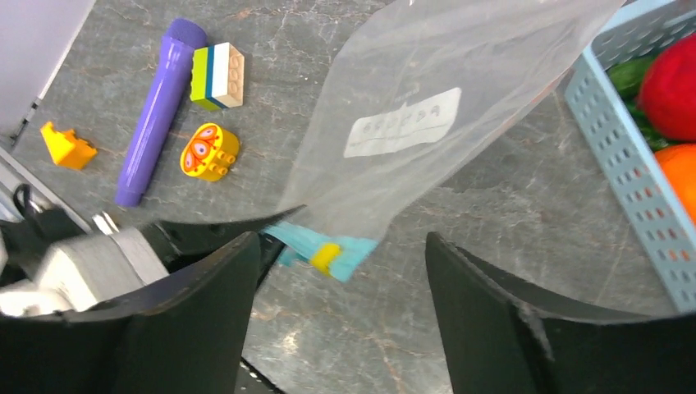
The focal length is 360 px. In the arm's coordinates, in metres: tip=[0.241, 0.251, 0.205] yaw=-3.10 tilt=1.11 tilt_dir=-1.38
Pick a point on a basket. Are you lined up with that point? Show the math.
Basket: at (651, 22)
Going straight down, the gripper lands at: (406, 255)
Gap right in the image ≈ 0.183 m
Gap up in the image ≈ 0.153 m
Image right, in the arm's axes = (cos(yaw), sin(yaw)) = (cos(-3.10), sin(-3.10)) = (-0.999, -0.042)
Image up, in the arm's axes = (-sin(yaw), cos(yaw)) = (0.042, -0.999)
Move = gap right × image right + gap up × image up = 0.183 × (-0.999, -0.042) + 0.153 × (0.042, -0.999) = (-0.176, -0.161) m
Goal = tip + move = (0.241, 0.251) + (-0.176, -0.161) = (0.065, 0.090) m
Distance to move = √((-0.176)² + (-0.161)²) = 0.239 m
Lined up (within 0.02 m)? 0.239 ≥ 0.02, so no
